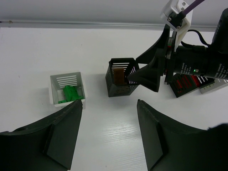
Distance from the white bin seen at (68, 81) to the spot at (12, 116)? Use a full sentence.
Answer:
The white bin seen at (68, 81) lies at a distance from the spot at (12, 116) of about 0.18 m.
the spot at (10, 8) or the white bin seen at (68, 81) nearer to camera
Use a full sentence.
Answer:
Between the spot at (10, 8) and the white bin seen at (68, 81), the one closer to the camera is the white bin seen at (68, 81).
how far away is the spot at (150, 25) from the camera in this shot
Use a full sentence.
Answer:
The distance between the lens and the spot at (150, 25) is 0.64 m.
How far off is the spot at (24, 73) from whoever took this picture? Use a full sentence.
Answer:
The range from the camera to the spot at (24, 73) is 0.43 m.
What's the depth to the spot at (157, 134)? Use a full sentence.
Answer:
From where the picture was taken, the spot at (157, 134) is about 0.08 m away.
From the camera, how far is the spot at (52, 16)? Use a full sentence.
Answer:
Seen from the camera, the spot at (52, 16) lies at a depth of 0.54 m.
